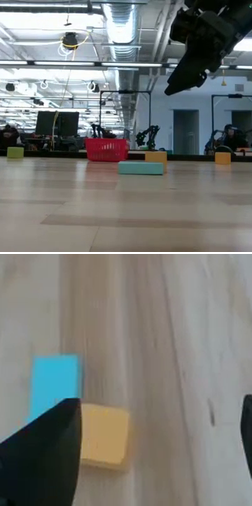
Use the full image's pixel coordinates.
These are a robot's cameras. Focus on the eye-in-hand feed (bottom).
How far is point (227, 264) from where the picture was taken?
0.921 feet

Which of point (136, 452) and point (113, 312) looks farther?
point (113, 312)

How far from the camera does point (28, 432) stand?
82mm

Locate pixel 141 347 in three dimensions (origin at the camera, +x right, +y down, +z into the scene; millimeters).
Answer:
(10, -22, 267)

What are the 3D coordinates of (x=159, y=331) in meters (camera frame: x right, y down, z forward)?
(0.023, -0.033, 0.269)

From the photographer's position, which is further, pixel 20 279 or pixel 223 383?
pixel 20 279

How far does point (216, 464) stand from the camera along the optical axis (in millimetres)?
237

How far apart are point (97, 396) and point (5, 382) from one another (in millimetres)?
63

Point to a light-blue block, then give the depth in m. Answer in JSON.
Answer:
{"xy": [51, 383], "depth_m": 0.249}

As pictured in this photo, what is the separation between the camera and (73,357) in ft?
0.83

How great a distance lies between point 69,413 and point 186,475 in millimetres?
157

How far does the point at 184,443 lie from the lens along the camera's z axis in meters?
0.24

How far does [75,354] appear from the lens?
27.0cm

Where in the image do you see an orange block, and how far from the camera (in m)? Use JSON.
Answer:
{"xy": [102, 436], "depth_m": 0.219}

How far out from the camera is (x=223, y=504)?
229 mm

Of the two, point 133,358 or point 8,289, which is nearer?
point 133,358

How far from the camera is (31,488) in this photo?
69mm

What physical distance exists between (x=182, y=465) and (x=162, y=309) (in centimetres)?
10.4
